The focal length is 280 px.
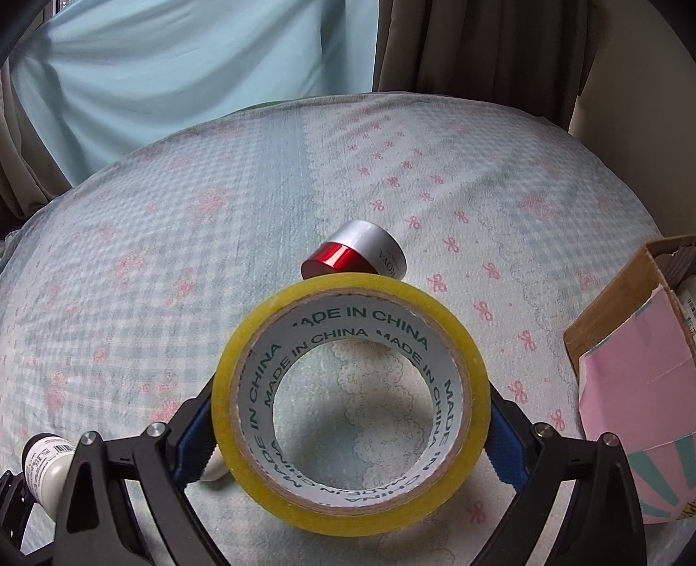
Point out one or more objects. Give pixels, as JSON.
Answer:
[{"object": "cardboard box", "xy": [617, 311]}]

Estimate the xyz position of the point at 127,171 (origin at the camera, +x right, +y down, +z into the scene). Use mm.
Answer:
(-392, -203, 344)

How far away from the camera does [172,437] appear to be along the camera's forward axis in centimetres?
6.2

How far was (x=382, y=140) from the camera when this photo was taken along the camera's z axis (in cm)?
32.4

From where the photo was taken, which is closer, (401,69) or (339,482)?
(339,482)

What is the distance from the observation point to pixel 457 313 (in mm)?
169

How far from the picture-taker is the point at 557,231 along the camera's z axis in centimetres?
21.2

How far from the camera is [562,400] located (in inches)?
4.87

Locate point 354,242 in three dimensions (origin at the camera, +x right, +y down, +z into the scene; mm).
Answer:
(3, -21, 147)

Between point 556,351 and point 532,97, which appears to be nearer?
point 556,351

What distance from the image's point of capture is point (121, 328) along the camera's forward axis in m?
0.168

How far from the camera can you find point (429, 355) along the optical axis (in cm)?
9.9

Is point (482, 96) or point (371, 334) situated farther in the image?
point (482, 96)

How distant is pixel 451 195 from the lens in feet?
0.803

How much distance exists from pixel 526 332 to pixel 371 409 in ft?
0.375

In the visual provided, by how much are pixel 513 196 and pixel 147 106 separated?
2.762 feet

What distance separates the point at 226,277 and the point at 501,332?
0.656 ft

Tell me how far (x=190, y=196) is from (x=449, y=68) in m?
0.602
